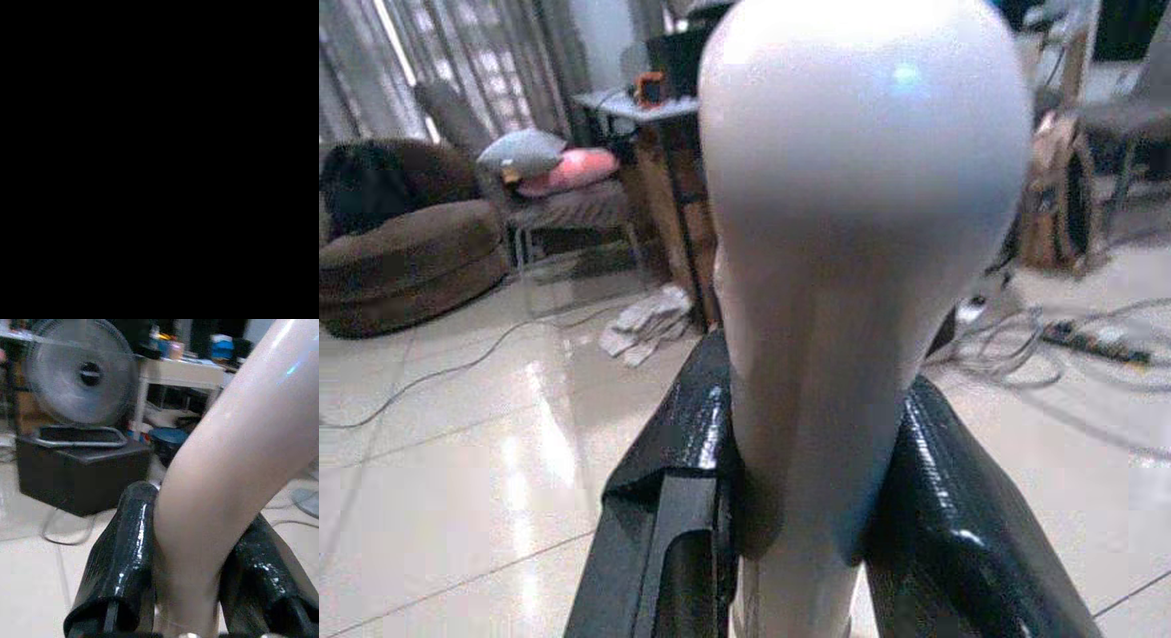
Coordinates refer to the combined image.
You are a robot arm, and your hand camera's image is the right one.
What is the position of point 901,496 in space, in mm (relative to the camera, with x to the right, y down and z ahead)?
(18, 21, 65)

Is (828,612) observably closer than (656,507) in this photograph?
No

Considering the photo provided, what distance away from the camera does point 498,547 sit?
1.040m

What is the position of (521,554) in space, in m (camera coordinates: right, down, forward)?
(-0.429, 0.443, 1.018)

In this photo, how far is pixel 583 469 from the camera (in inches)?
46.85

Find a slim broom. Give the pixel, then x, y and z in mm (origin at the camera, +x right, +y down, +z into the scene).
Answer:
[857, 264], at (12, -6, 59)

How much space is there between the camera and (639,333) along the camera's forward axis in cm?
156.6

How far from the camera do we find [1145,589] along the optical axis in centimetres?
81.8

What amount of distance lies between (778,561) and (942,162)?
0.055m

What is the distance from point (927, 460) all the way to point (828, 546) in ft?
0.057

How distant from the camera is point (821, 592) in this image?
0.260ft

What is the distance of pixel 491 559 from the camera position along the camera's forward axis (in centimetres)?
101.5

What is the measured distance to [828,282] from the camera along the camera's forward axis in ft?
0.201

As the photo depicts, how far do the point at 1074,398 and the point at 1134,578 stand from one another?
0.405 m

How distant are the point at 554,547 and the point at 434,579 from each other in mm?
219

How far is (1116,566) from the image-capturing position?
2.783 feet

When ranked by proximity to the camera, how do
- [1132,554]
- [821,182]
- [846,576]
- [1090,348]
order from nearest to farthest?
[821,182]
[846,576]
[1132,554]
[1090,348]
